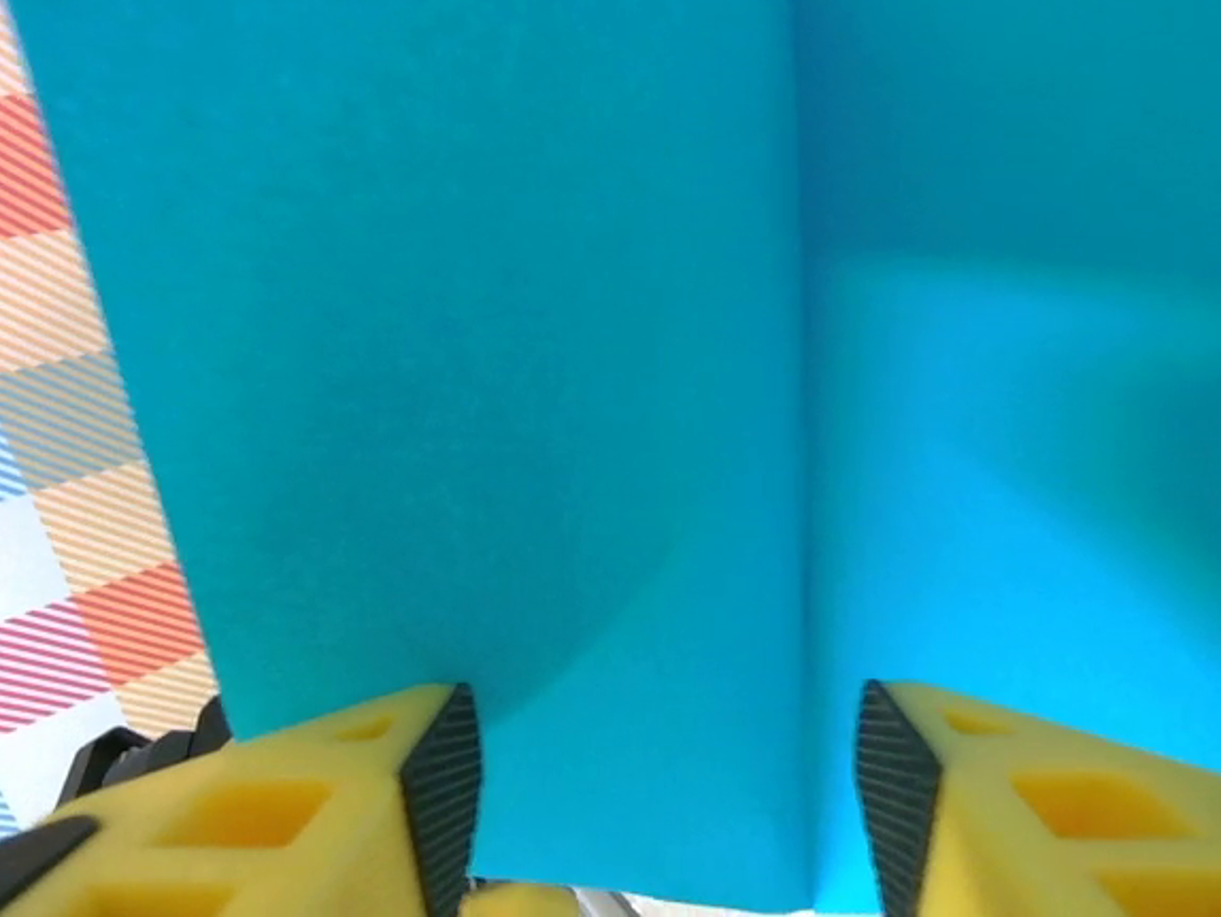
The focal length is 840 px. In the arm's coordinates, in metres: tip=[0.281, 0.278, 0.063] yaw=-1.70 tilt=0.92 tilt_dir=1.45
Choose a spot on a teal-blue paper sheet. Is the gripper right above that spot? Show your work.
Teal-blue paper sheet: pixel (934, 267)
Going straight down, the gripper lands at: (950, 553)
Offset right in the picture: about -0.008 m
Offset up in the picture: about 0.040 m
Picture right, in the arm's axes = (cos(yaw), sin(yaw)) = (cos(-1.70), sin(-1.70)) = (-0.129, -0.992)
Picture up, in the arm's axes = (-sin(yaw), cos(yaw)) = (0.992, -0.129)
Move = offset right * picture right + offset up * picture up = -0.008 * (-0.129, -0.992) + 0.040 * (0.992, -0.129) = (0.041, 0.003) m
Target = tip + move = (0.281, 0.278) + (0.041, 0.003) = (0.322, 0.281) m
Distance to move = sqrt(0.041^2 + 0.003^2) = 0.041 m
Lined up (within 0.02 m)? 0.041 >= 0.02, so no
